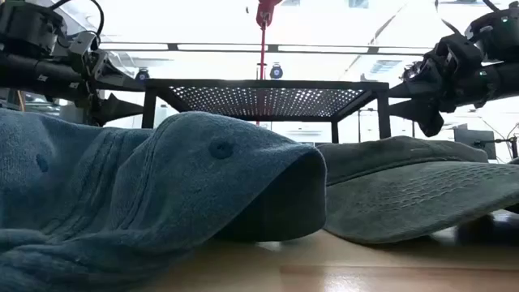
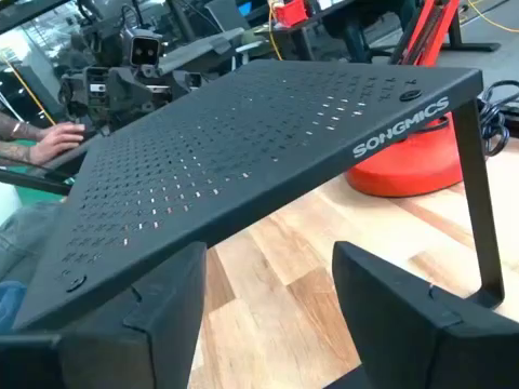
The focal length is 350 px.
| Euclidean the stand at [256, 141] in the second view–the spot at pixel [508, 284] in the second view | 0.196 meters |
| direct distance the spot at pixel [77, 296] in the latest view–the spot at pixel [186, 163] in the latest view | 0.102 meters |
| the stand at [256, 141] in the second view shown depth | 0.199 meters |
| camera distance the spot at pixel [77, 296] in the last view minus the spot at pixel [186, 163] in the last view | -0.078 meters |
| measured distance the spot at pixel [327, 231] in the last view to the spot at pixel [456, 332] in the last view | 0.303 meters |
